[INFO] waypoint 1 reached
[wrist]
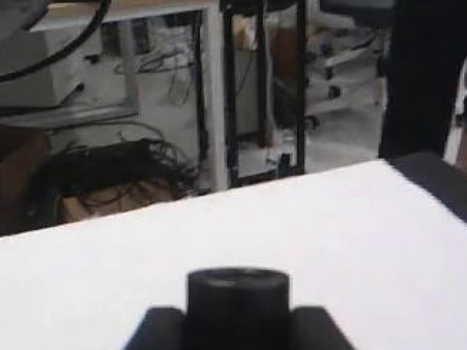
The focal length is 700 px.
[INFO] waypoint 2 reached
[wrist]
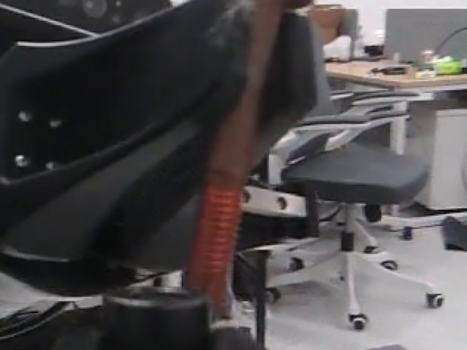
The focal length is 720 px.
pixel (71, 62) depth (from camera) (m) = 0.18
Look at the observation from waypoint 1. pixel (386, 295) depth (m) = 0.63
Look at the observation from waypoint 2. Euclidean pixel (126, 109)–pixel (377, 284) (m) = 2.94
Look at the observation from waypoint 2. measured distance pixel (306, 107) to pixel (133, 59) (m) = 0.04
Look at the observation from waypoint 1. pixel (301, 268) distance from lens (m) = 0.67
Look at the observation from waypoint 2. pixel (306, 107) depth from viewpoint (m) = 0.15
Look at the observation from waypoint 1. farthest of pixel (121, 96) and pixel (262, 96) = pixel (121, 96)
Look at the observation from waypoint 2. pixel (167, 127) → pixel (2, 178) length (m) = 0.05
